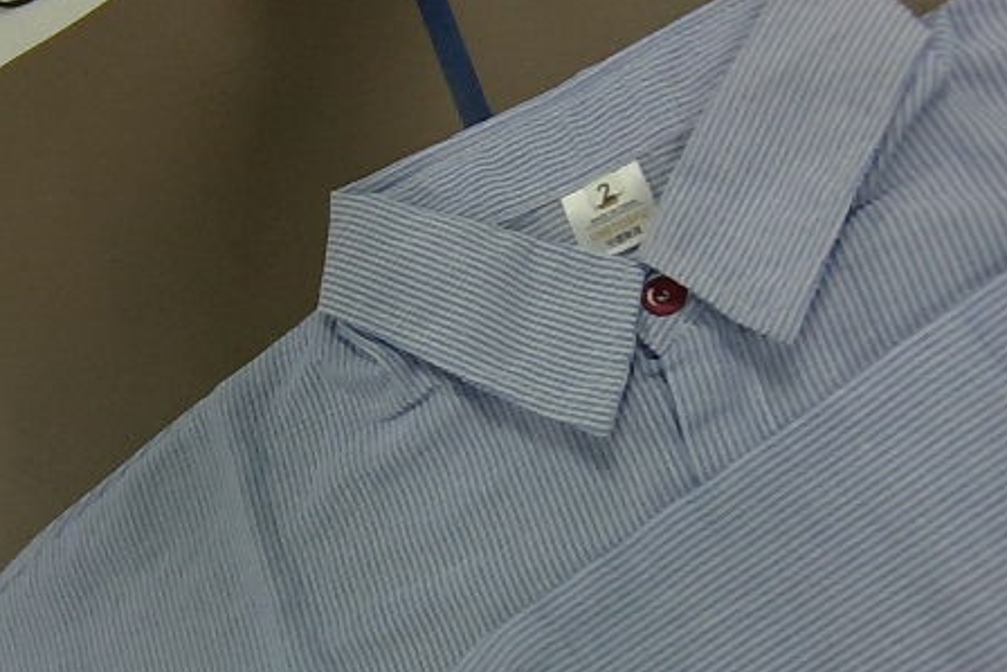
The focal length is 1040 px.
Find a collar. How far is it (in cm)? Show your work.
Position in the image: (785, 75)
Endpoints: (405, 350), (900, 89)
Apparent span = sqrt((900 - 405)^2 + (350 - 89)^2) = 560 px
True span ≈ 15.8 cm
Depth = focal length * true span / apparent span = 1040 * 15.8 / 560 = 29.3 cm
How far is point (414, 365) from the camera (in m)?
0.328
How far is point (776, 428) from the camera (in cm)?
29.0
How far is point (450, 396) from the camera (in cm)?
32.4
